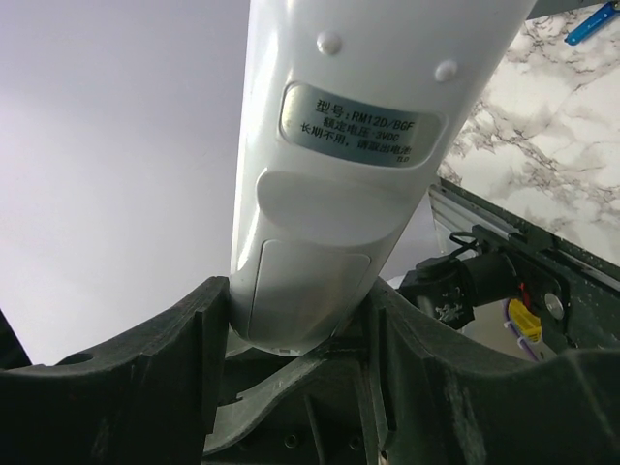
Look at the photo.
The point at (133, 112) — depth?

about 0.663 m

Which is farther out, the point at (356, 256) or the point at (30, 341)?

the point at (30, 341)

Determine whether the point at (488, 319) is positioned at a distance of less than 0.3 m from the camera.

no

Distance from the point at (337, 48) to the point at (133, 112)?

about 0.700 m

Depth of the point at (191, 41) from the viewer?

about 0.634 m

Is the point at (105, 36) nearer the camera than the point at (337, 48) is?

no

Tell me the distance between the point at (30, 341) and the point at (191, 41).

about 0.692 m

